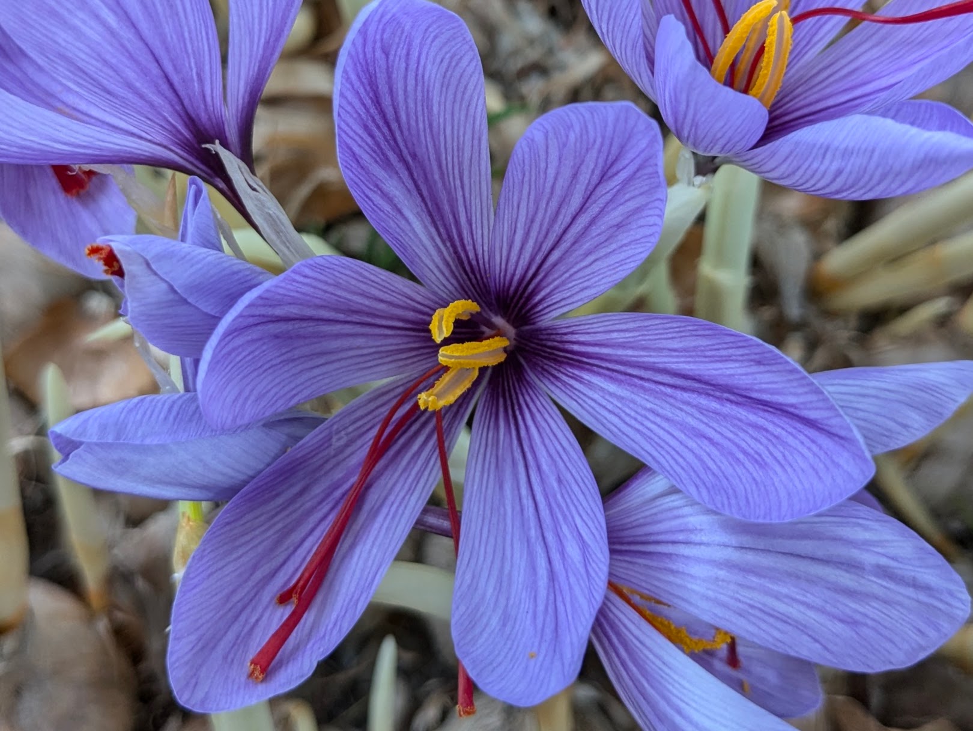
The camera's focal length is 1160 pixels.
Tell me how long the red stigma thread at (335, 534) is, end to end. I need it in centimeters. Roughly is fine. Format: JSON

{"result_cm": 3}

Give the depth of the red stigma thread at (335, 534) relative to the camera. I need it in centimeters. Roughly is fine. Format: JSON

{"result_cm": 10}

